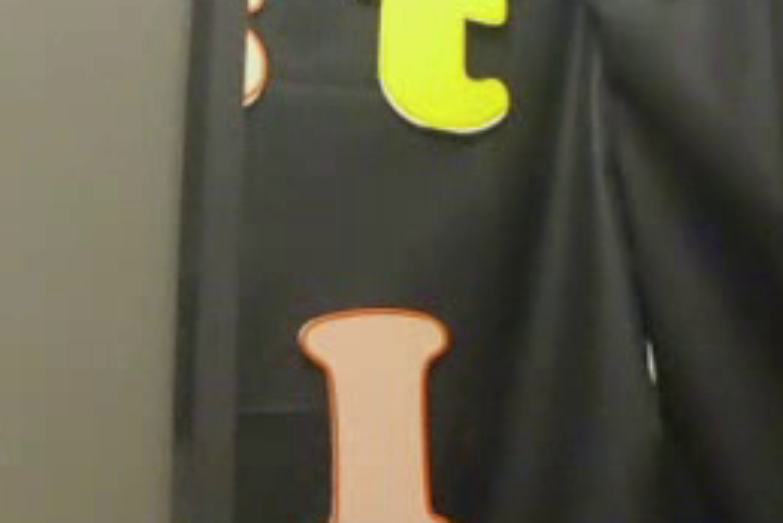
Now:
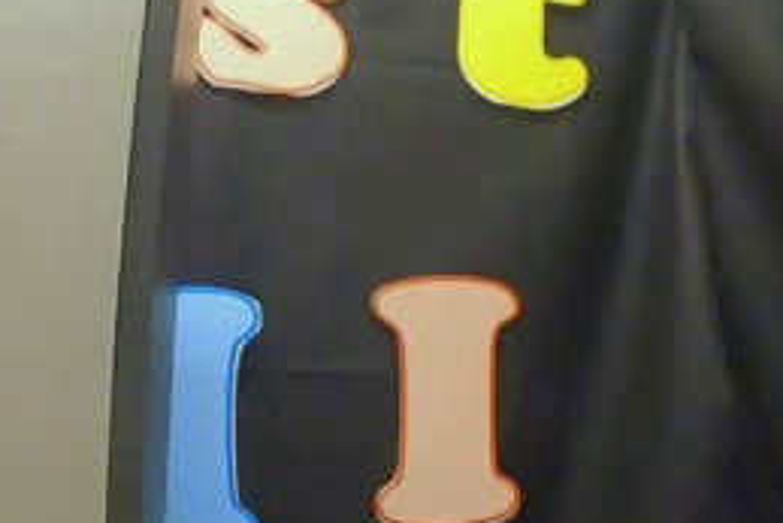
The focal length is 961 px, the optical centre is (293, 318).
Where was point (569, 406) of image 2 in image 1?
[496, 442]
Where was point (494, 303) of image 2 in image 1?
[423, 337]
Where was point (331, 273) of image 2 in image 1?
[256, 305]
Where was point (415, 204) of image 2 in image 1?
[339, 231]
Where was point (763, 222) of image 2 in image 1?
[692, 250]
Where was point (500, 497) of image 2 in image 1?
out of view
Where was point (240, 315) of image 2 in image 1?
hidden
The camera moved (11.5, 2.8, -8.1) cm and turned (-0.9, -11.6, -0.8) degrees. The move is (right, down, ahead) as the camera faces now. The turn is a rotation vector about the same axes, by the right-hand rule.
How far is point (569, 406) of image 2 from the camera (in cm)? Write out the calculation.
Same point in image 1: (496, 442)
Lens distortion: too large to triangulate
Estimated depth ≈ 108.6 cm
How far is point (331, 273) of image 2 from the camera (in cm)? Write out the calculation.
Same point in image 1: (256, 305)
Lens distortion: small
Without the rotation = (256, 305) rotated by (0.9, 11.6, 0.8) degrees = (452, 290)
Parallax in x = 452 − 331 = 121 px
Pixels from centre = 452 − 293 = 159 px
Depth = (focal length × move right − pixels from centre × move ahead) / parallax = (961 × 11.5 − 159 × (-8.1)) / 121 = (11051.5 − (-1287.9)) / 121 = 12339.4 / 121 = 102.0 cm
